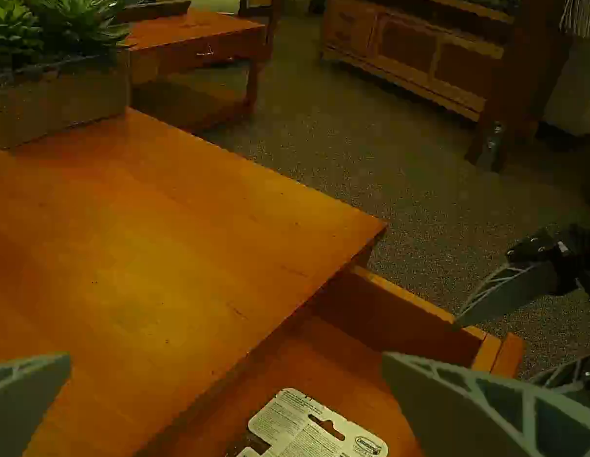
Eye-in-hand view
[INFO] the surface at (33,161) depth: 49 centimetres
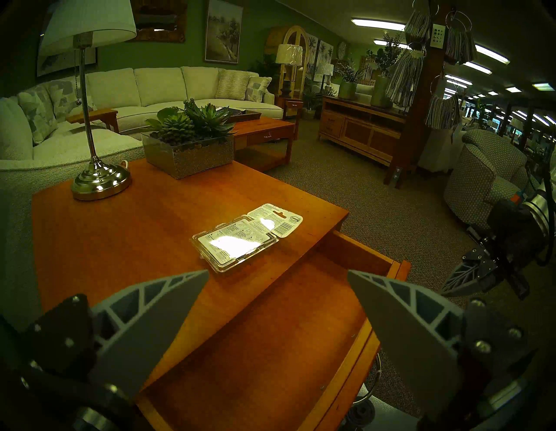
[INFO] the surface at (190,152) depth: 53 centimetres
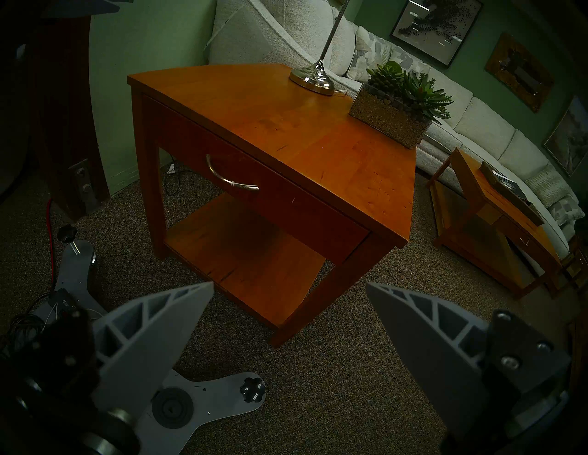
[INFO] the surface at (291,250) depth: 86 centimetres
